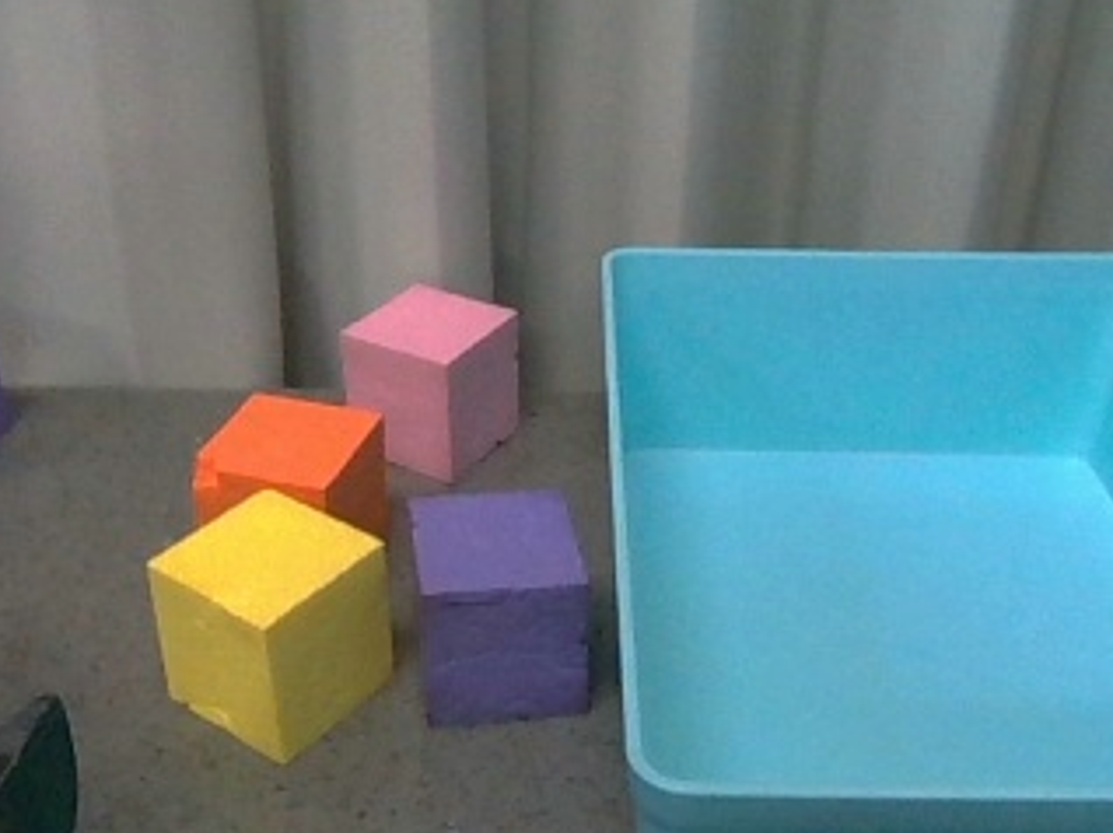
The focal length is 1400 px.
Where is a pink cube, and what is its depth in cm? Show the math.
Location: (428, 362)
Opposite edges: (428, 288), (428, 474)
Size in the image = 474 - 288 = 186 px
Real size ≈ 9.1 cm
Distance from the camera = focal length · real size / size in the image = 1400 · 9.1 / 186 = 68.5 cm
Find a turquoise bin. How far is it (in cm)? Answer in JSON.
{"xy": [974, 530], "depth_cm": 60.3}
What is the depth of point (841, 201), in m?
0.725
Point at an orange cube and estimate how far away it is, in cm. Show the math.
Location: (306, 449)
Opposite edges: (198, 455), (383, 470)
Size in the image = √((383 - 198)² + (470 - 455)²) = 186 px
Real size ≈ 7.4 cm
Distance from the camera = focal length · real size / size in the image = 1400 · 7.4 / 186 = 55.7 cm
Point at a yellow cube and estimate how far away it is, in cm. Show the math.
Location: (267, 596)
Opposite edges: (209, 527), (344, 715)
Size in the image = √((344 - 209)² + (715 - 527)²) = 231 px
Real size ≈ 8.2 cm
Distance from the camera = focal length · real size / size in the image = 1400 · 8.2 / 231 = 49.7 cm
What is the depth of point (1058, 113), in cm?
70.2
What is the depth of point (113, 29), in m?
0.628
